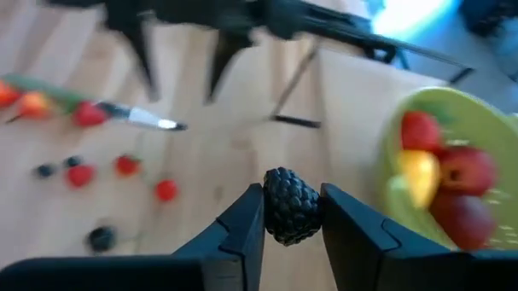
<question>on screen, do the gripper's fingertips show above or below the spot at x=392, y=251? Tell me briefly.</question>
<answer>The gripper's fingertips appear above the spot at x=392, y=251 in the picture.</answer>
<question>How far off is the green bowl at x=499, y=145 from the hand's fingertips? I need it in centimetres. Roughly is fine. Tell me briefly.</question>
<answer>Roughly 23 cm.</answer>
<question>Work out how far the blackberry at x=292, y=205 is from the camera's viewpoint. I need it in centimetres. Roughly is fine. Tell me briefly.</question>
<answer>Estimated at 10 cm.</answer>
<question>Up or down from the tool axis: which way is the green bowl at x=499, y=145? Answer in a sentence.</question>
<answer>Shift down.</answer>
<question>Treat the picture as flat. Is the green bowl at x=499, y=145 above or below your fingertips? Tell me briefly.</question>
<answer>The green bowl at x=499, y=145 appears above the fingertips in the picture.</answer>
